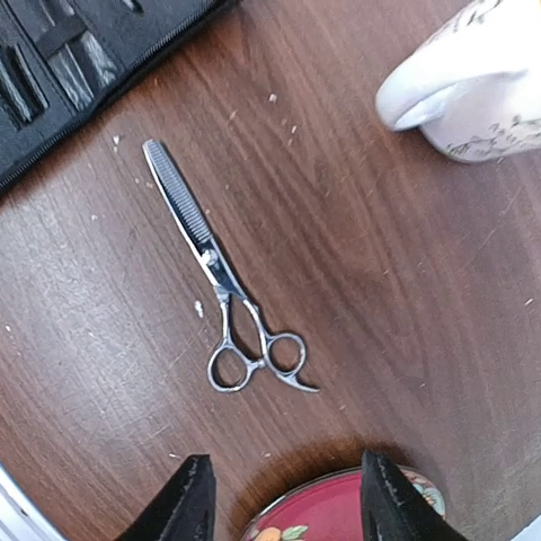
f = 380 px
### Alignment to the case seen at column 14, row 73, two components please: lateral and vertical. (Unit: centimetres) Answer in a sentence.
Shift 15.8 centimetres left and 12.5 centimetres up.

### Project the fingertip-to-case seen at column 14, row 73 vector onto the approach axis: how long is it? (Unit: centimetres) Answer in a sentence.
That'd be 13.4 centimetres.

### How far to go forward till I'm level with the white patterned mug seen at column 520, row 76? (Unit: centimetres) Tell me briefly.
8.0 centimetres ahead.

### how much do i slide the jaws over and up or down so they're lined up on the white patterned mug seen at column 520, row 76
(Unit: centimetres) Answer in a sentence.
Translate 9.5 centimetres right and 11.0 centimetres up.

